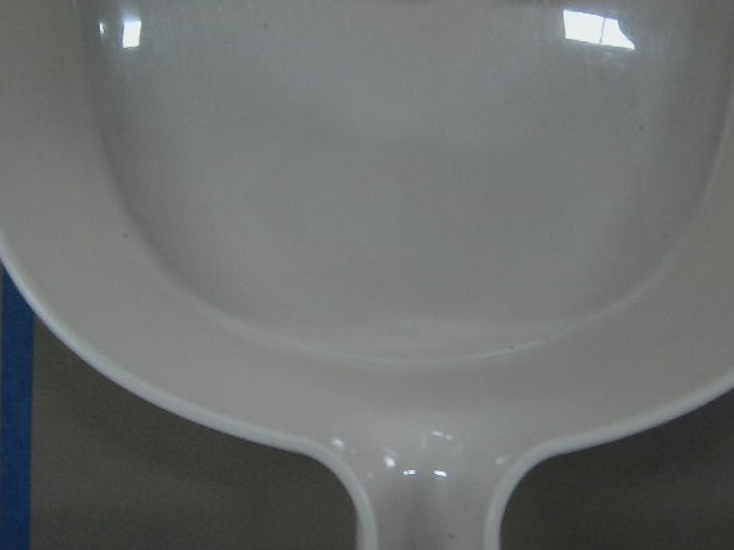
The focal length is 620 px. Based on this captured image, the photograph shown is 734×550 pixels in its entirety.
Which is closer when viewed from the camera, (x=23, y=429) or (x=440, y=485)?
(x=440, y=485)

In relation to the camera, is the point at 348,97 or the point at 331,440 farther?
the point at 348,97

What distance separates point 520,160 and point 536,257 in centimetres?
3.1

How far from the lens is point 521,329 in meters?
0.195

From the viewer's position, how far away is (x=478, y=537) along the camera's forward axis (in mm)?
134

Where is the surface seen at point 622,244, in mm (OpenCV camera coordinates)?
(81, -10, 194)

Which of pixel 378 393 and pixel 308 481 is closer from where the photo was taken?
pixel 378 393

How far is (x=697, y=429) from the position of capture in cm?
19.9

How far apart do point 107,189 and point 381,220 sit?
8.1cm

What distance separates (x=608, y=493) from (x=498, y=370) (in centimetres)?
6.4

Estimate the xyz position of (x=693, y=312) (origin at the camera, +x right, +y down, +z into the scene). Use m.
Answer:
(0.088, 0.010, 0.165)

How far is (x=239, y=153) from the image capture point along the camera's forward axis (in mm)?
185

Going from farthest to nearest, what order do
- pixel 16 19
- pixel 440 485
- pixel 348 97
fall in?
pixel 348 97 → pixel 16 19 → pixel 440 485

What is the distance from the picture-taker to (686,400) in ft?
0.456

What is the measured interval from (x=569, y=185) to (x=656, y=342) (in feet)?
0.186

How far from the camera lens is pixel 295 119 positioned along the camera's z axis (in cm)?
18.8

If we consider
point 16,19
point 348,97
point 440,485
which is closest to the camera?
point 440,485

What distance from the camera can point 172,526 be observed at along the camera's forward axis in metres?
0.198

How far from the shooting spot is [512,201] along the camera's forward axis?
19.4cm

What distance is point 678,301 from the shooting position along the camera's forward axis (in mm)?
172

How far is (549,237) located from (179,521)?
0.489ft

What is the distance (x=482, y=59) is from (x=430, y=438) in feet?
0.383

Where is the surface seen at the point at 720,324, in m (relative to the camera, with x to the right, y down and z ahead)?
(0.089, 0.012, 0.154)
